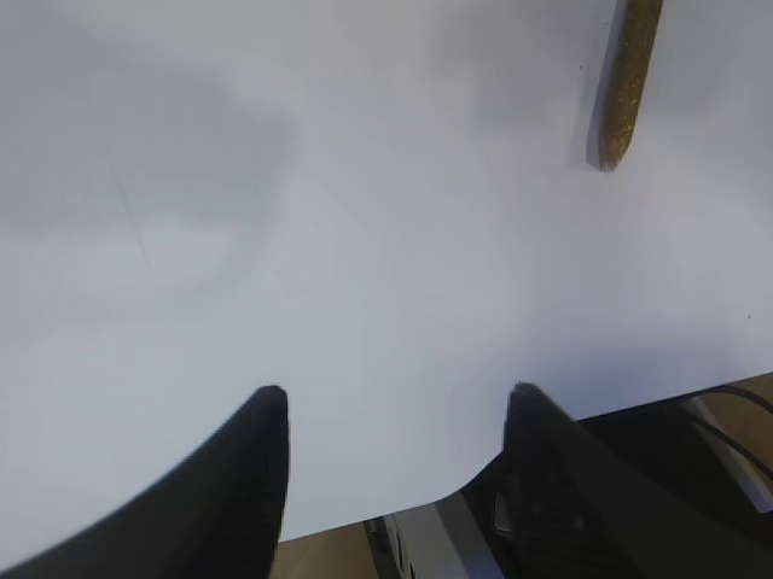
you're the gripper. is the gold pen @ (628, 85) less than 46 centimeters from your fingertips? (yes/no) yes
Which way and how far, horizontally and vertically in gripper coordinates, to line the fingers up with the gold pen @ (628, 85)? 10.2 centimeters to the right, 5.4 centimeters up
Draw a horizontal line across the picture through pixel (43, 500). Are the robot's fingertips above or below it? above
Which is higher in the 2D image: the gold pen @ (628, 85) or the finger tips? the gold pen @ (628, 85)
